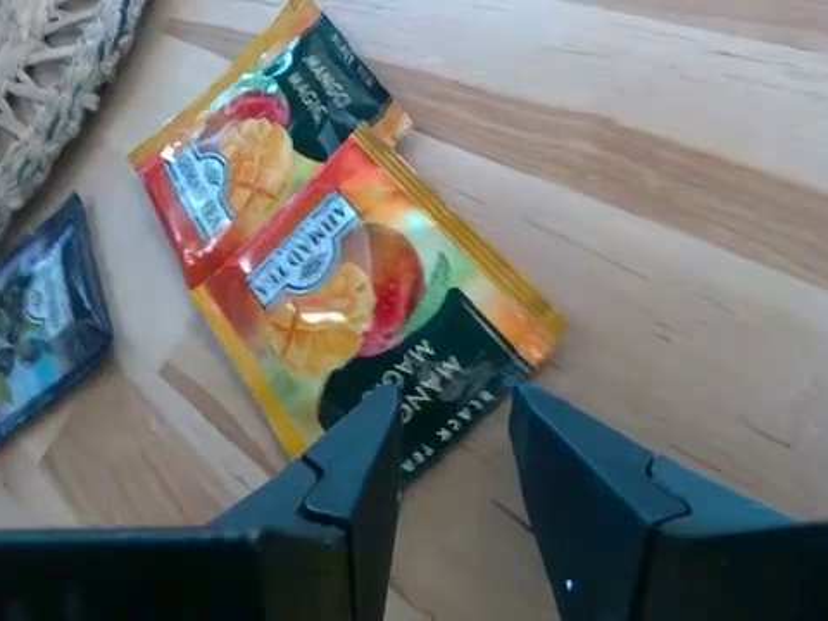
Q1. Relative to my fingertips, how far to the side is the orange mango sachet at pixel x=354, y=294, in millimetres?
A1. Left by 24 millimetres

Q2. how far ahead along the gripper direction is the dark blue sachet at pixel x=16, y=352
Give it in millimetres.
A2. ~60 millimetres

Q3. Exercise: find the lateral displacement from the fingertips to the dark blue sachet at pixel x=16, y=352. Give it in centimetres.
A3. Left by 13.4 centimetres

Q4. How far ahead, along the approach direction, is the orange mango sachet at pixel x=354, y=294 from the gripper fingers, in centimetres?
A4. ~2.9 centimetres

